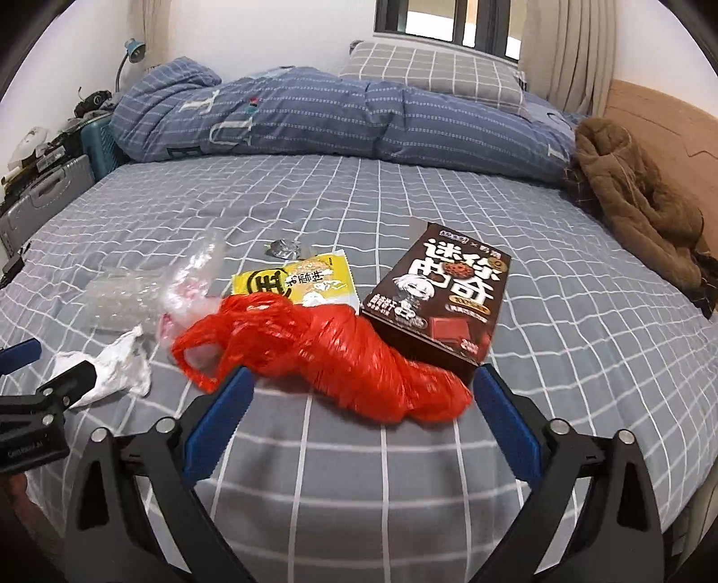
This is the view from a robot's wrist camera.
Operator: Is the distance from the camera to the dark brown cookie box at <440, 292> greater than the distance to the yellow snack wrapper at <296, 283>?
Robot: no
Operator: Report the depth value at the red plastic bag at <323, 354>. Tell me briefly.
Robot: Its depth is about 14.4 centimeters.
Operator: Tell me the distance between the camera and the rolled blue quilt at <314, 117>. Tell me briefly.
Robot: 57.8 centimeters or so.
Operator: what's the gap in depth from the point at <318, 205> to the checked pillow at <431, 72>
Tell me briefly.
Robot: The checked pillow at <431, 72> is farther by 23.9 centimeters.
